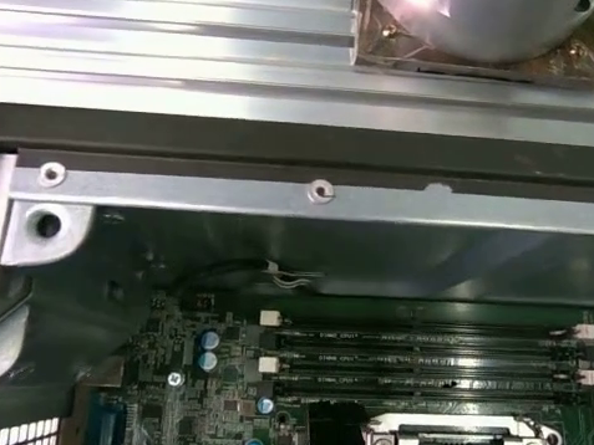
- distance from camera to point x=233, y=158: 0.094 metres
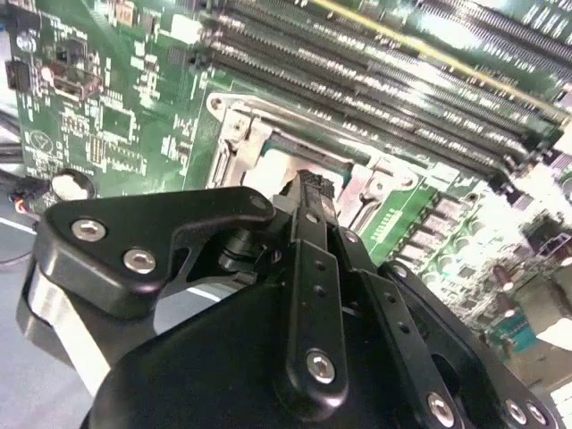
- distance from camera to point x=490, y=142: 0.147 metres
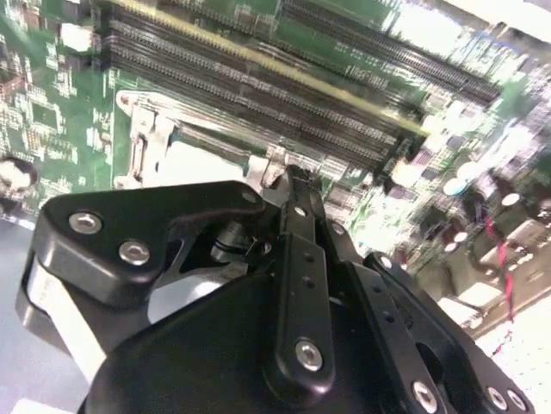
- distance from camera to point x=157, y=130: 0.167 metres
